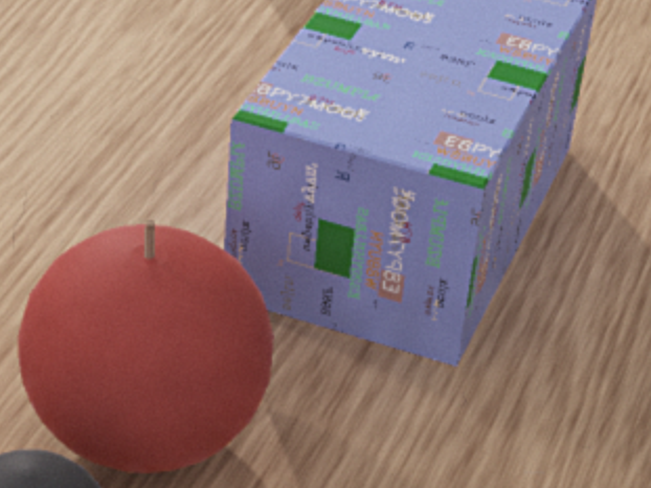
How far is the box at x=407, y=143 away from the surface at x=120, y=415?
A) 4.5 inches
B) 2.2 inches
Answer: A) 4.5 inches
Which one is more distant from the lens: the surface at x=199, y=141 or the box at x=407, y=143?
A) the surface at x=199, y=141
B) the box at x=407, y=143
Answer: A) the surface at x=199, y=141
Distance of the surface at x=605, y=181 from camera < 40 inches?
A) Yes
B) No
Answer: A) Yes
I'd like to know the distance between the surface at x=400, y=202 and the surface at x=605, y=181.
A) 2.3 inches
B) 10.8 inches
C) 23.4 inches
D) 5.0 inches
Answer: D) 5.0 inches
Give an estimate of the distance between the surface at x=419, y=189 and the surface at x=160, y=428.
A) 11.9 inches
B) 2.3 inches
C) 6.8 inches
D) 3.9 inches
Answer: D) 3.9 inches
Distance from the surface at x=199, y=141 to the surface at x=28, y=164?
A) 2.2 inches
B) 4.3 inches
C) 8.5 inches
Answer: A) 2.2 inches
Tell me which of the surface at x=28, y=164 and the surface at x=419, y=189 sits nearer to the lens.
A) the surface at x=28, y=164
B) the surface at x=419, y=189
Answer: B) the surface at x=419, y=189
